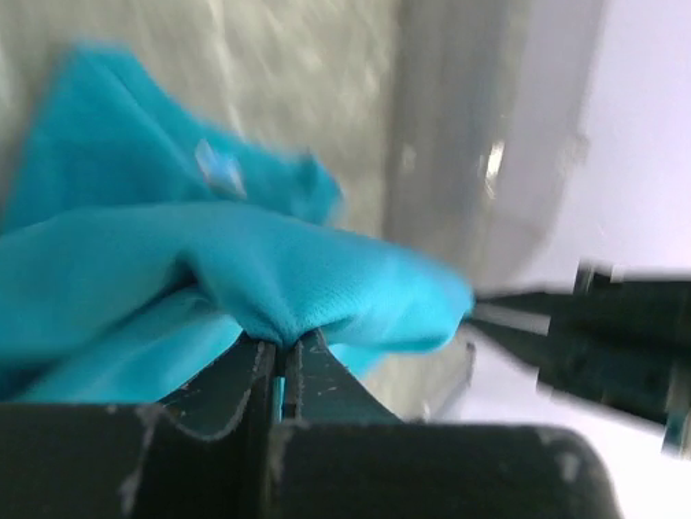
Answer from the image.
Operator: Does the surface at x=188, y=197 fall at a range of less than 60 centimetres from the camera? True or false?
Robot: True.
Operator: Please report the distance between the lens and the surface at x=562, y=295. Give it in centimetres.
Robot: Approx. 27.2 centimetres.
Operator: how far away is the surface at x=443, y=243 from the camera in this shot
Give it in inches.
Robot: Approx. 24.2 inches.
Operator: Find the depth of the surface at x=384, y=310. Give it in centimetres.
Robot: Approx. 16.9 centimetres.
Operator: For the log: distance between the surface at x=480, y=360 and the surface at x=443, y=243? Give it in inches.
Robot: Approx. 13.9 inches.
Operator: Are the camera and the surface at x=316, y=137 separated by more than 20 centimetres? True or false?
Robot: True.
